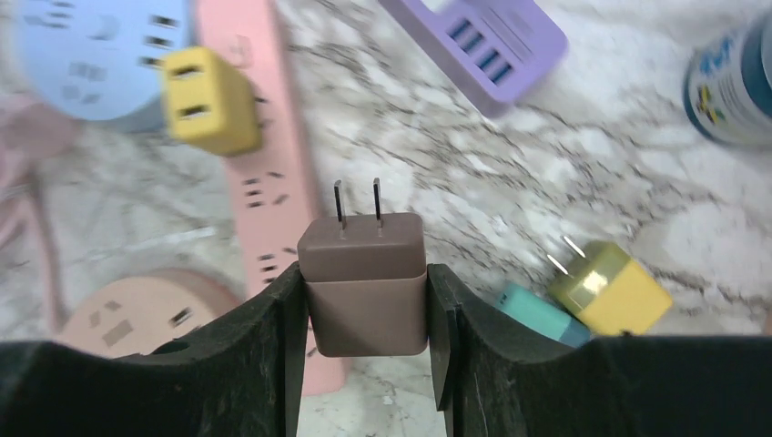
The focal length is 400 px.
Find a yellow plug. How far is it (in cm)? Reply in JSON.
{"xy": [606, 290], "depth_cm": 19.8}
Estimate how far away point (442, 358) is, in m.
0.106
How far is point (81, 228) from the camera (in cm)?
25.5
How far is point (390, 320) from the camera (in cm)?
13.2
